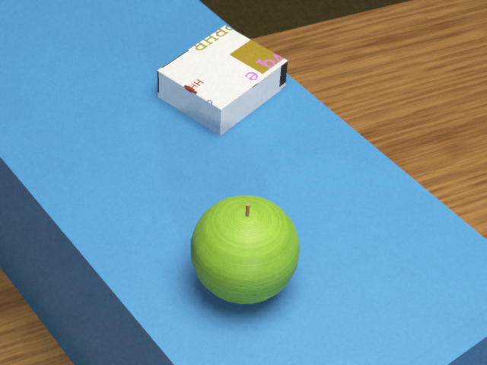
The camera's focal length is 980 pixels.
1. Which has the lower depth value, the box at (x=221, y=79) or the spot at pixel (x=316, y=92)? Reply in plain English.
That would be the box at (x=221, y=79).
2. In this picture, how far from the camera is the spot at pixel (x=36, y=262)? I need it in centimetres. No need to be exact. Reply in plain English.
Looks like 80 centimetres.
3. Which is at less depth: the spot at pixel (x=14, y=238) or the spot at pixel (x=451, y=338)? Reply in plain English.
Should be the spot at pixel (x=451, y=338).
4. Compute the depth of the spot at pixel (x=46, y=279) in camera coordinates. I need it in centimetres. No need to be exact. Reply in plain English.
About 80 centimetres.
